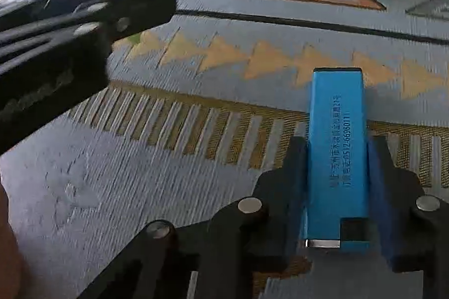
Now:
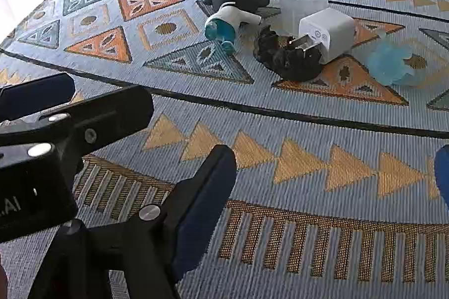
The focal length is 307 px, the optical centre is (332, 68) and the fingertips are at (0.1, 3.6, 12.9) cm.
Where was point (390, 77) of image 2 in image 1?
out of view
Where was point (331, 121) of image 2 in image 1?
[306, 23]
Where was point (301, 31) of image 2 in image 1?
out of view
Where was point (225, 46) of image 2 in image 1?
out of view
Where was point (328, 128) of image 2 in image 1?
[302, 30]
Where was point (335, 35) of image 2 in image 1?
out of view
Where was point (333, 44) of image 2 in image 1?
out of view
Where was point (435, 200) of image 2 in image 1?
[410, 101]
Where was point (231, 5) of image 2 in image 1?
out of view
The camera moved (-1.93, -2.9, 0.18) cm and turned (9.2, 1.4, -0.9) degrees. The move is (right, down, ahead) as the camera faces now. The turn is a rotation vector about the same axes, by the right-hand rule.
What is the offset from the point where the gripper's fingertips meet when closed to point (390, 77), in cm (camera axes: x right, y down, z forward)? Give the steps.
Same point in image 1: out of view, so can't triangulate
Depth by eye ≈ 20.7 cm
Right of the camera = (x - centre x) * depth / focal length = (390 - 332) * 20.7 / 307 = 3.9 cm
Down from the camera = (y - centre y) * depth / focal length = (77 - 68) * 20.7 / 307 = 0.6 cm
Offset = (right, down, depth) - fingertips = (3.9, 0.6, 20.7) - (0.1, 3.6, 12.9) = (3.8, -3.0, 7.8) cm
Between the fingers? no
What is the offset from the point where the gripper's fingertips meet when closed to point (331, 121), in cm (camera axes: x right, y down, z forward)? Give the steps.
Same point in image 1: (306, 23)
Lens distortion: small
With the camera's turn undone = (306, 23) rotated by (-9.2, -1.4, 0.9) degrees = (299, 72)
Parallax in y = 72 - 121 = -49 px
Pixels from centre = 72 - 68 = 4 px
Depth = (focal length * move down - pixels from centre * move ahead) / parallax = (307 * (-2.9) - 4 * 0.18) / (-49) = (-890.3 - 0.72) / (-49) = -891.02 / (-49) = 18.2 cm
Right of the camera = (x - centre x) * depth / focal length = (331 - 332) * 18.2 / 307 = -0.1 cm
Down from the camera = (y - centre y) * depth / focal length = (121 - 68) * 18.2 / 307 = 3.1 cm
Offset = (right, down, depth) - fingertips = (-0.1, 3.1, 18.2) - (0.1, 3.6, 12.9) = (-0.2, -0.5, 5.3) cm
Between the fingers? no
